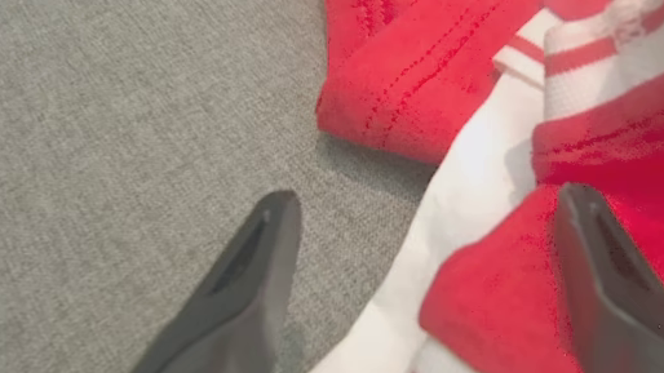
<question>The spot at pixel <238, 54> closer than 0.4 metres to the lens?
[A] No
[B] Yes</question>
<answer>[B] Yes</answer>
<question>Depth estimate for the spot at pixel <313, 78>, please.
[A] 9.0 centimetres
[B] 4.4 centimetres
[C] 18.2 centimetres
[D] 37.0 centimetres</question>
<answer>[C] 18.2 centimetres</answer>
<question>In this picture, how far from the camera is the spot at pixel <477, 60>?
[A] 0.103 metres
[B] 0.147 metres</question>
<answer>[B] 0.147 metres</answer>
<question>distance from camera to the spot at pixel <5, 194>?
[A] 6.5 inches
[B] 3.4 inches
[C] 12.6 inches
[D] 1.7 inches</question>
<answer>[A] 6.5 inches</answer>
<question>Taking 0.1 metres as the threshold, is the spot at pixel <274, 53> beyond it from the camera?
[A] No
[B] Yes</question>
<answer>[B] Yes</answer>
